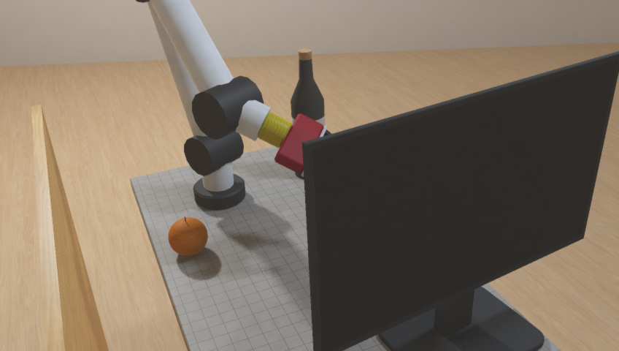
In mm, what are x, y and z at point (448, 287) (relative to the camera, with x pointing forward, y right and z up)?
(893, 204, -164)

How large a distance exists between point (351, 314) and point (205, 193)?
24.14 inches

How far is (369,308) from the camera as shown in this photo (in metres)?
0.822

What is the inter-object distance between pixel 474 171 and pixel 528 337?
12.35 inches

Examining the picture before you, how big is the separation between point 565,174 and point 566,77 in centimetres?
16.6

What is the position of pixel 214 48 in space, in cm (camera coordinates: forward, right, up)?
(112.1, -17.5, 23.3)

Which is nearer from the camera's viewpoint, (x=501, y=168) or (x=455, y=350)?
(x=501, y=168)

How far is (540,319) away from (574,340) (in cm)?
12.3

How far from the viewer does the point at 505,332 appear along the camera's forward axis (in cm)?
96.1

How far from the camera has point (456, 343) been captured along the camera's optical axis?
94.5 centimetres

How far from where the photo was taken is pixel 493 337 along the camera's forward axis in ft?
3.125

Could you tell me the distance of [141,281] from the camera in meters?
2.277

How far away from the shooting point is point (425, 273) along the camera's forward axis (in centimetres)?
85.2

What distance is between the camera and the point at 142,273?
231.5cm

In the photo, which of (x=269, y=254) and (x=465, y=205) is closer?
(x=465, y=205)

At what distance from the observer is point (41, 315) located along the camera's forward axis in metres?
2.133
